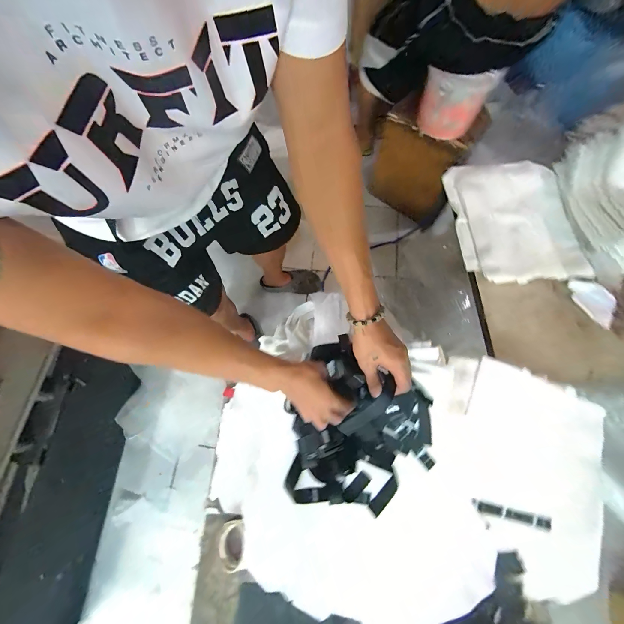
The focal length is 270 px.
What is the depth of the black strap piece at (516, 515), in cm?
60.5
